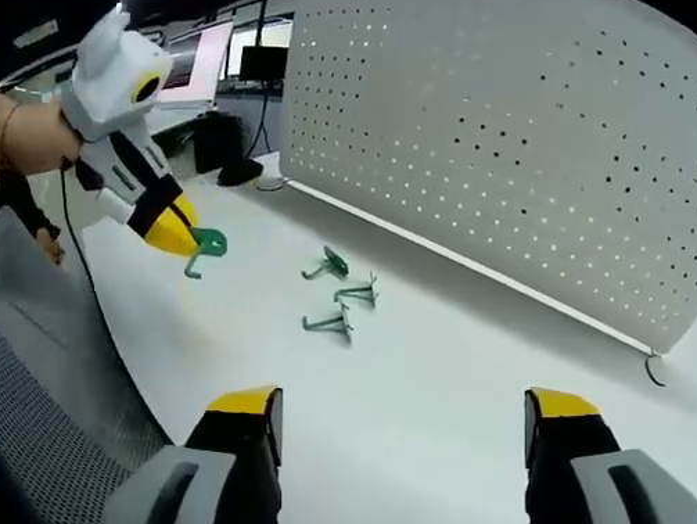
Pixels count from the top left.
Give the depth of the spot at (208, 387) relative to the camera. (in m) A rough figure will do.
The depth is 0.21m.
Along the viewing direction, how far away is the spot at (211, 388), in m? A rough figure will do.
Somewhere near 0.20m.
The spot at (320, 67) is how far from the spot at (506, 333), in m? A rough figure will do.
It's about 0.44m.
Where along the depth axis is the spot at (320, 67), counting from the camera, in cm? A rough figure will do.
Roughly 37cm.
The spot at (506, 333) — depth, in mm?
The camera is 271mm from the spot at (506, 333).
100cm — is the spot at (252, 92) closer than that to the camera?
No
